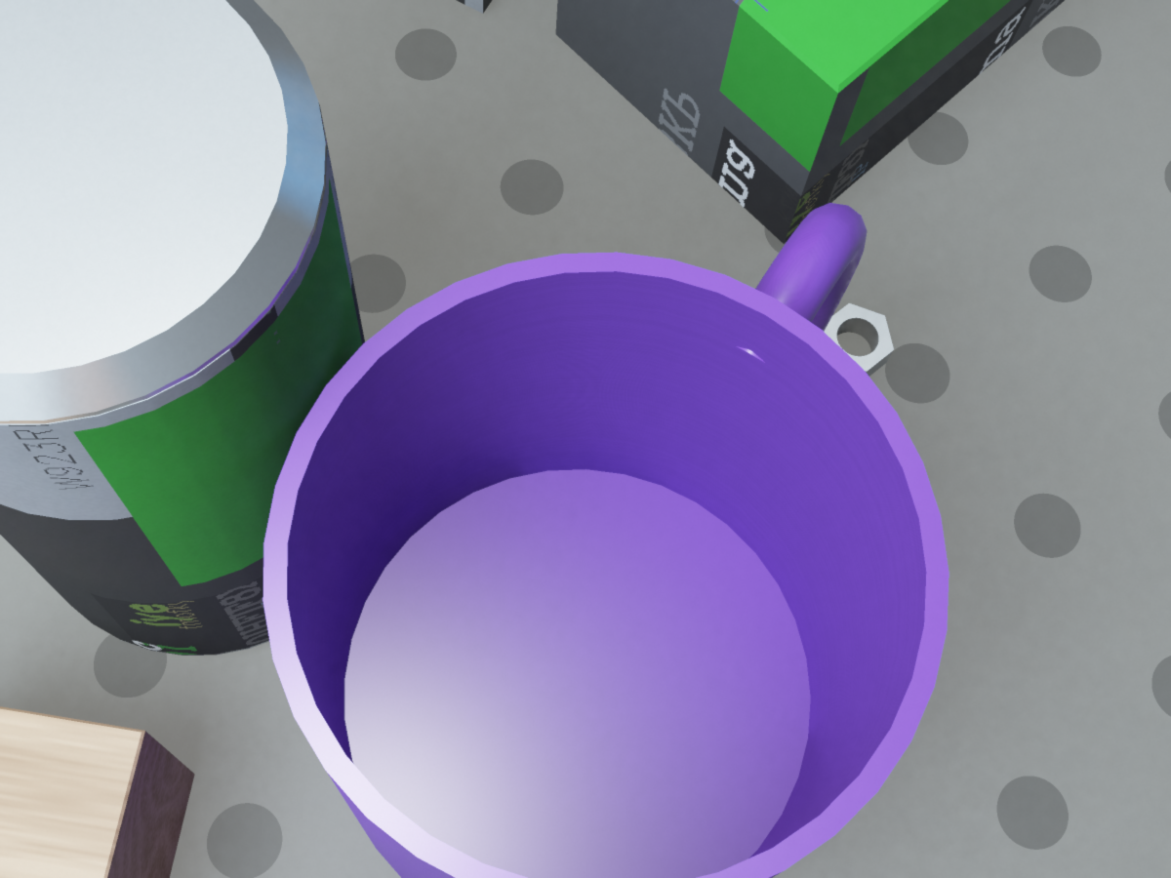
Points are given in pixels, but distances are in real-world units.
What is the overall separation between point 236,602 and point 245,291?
89 millimetres

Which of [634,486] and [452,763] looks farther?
[634,486]

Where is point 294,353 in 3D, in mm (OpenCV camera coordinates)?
(-36, -11, 196)

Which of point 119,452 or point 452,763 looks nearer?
point 119,452

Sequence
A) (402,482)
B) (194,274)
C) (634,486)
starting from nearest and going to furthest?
(194,274), (402,482), (634,486)

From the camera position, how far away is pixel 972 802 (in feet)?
0.925

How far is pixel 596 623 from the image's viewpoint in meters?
0.286

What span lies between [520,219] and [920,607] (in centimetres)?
14.3

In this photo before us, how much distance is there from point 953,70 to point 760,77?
0.055m

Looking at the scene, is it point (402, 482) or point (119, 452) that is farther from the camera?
point (402, 482)

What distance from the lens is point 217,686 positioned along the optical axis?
28.2 centimetres

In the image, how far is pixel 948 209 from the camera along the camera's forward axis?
1.068 feet

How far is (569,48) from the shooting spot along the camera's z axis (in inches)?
13.18

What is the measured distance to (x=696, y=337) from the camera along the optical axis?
0.234 meters

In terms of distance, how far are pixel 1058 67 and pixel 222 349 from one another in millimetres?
227

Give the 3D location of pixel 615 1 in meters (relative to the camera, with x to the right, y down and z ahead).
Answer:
(0.006, -0.085, 0.306)

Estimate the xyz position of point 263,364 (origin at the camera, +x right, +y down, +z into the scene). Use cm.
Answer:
(-3.9, -0.9, 19.0)

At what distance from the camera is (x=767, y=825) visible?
0.274 meters

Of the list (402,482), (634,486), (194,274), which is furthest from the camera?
(634,486)

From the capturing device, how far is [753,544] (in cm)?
29.0

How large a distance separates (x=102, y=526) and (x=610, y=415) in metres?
0.093

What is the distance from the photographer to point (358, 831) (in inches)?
10.80

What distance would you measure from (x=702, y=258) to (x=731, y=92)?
3.7 cm
